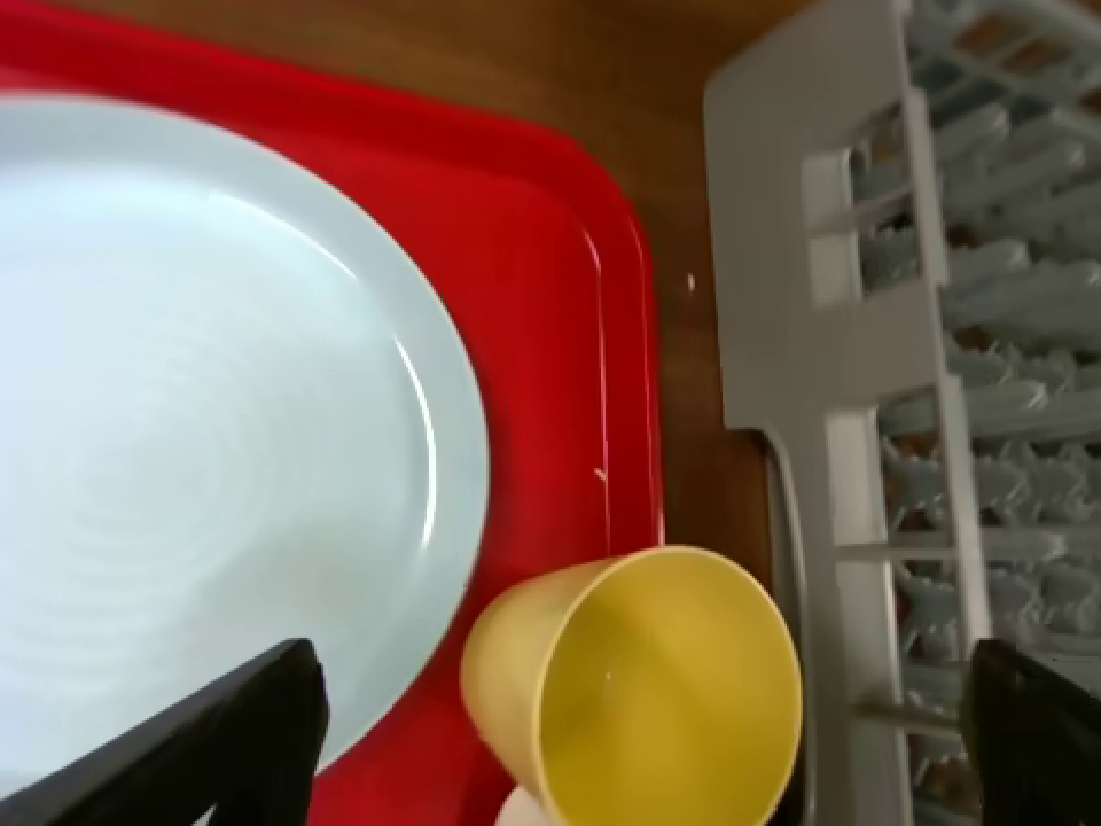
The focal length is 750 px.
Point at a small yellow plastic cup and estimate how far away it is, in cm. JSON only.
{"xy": [631, 680], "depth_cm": 23.6}
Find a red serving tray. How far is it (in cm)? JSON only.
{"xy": [482, 191], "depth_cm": 26.2}
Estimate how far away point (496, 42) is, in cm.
27.6
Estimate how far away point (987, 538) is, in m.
0.266
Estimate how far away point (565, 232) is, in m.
0.275
